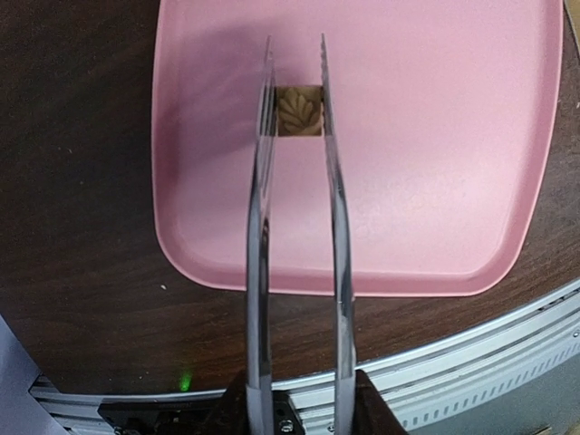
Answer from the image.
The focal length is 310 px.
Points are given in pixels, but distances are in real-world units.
Can you estimate how far point (200, 278) is from point (221, 93)? Spell it out.
Answer:
Ten centimetres
Point (200, 278) closer than point (221, 93)? Write 1 for yes and 0 for no.
Answer:
0
From this vantage point, how far off is point (407, 124)? Spell it out.
Answer:
Fourteen centimetres
Report the depth value at point (242, 417). Spell it out.
Answer:
Seven centimetres
